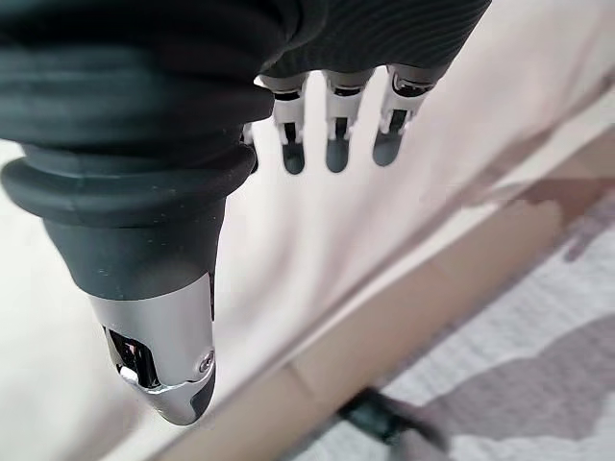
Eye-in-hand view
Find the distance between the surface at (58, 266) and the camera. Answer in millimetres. Roughly 228 mm from the viewpoint.
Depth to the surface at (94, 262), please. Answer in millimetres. Estimated at 52 mm.
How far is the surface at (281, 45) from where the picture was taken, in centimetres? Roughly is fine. The depth is 6 cm.
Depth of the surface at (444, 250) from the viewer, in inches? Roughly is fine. Looks like 13 in.
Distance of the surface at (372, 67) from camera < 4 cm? No.
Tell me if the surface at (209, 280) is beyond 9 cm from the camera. No.
